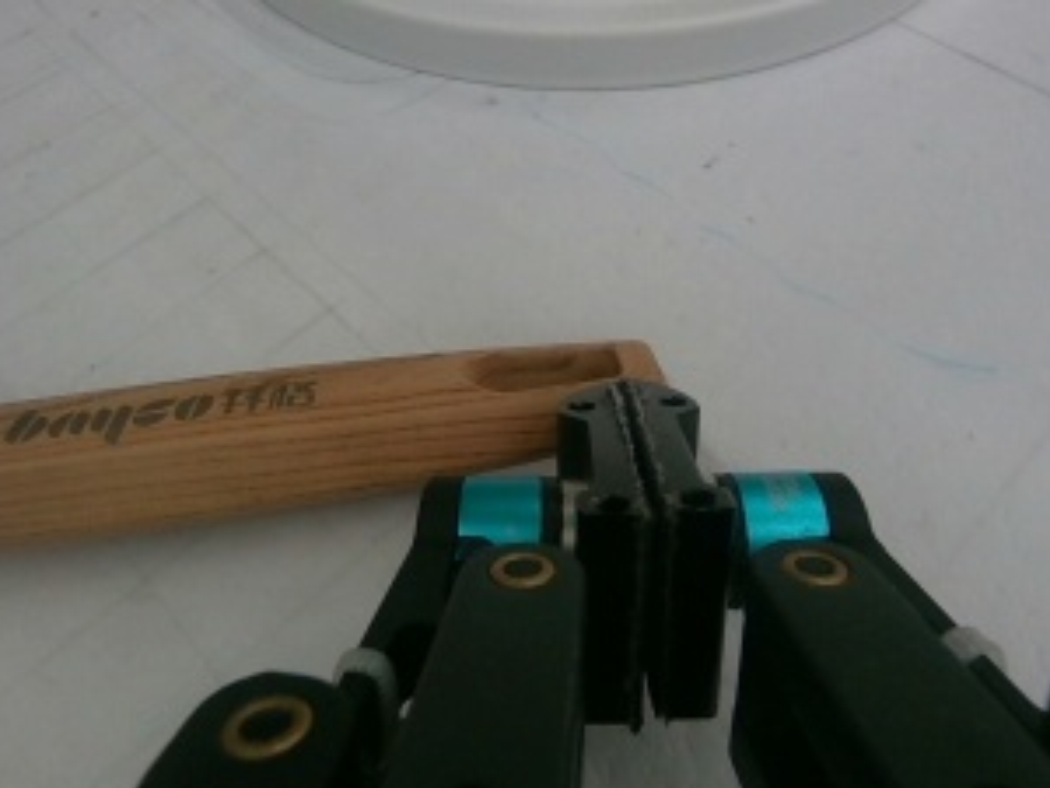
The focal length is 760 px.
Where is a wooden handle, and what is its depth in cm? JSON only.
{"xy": [169, 453], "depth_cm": 10.2}
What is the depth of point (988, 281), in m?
0.13
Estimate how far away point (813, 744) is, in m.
0.06
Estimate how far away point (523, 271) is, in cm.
13.4
